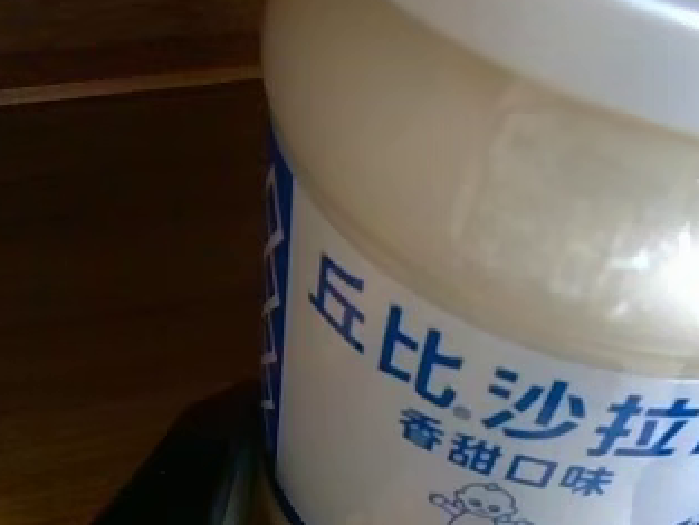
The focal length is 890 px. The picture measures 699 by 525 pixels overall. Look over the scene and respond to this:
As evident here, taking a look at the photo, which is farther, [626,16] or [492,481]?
[492,481]

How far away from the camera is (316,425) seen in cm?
7.7

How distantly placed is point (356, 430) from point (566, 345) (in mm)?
22

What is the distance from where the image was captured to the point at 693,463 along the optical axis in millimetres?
67

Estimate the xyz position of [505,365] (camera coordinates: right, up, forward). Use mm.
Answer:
(11, -7, 61)

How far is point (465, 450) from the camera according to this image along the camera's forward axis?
0.225 feet

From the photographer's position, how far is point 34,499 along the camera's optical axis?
0.12 meters

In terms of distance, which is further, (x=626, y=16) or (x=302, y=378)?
(x=302, y=378)

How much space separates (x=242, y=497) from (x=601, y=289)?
5.0cm

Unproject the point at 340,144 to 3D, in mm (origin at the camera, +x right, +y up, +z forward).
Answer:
(-1, 8, 61)

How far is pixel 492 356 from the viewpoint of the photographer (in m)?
0.06

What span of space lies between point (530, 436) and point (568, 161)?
22 mm

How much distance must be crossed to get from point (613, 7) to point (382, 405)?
0.03 metres

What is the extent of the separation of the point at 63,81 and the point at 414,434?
145 millimetres

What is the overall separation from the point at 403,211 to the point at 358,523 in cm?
3.5

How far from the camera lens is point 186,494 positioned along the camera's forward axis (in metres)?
0.08

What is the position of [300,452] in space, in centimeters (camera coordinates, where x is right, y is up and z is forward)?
(-0.5, -1.8, 8.2)

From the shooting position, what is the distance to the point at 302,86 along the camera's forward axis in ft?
0.21

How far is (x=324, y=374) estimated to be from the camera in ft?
0.24

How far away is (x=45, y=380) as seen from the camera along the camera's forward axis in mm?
135

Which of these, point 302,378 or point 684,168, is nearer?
point 684,168
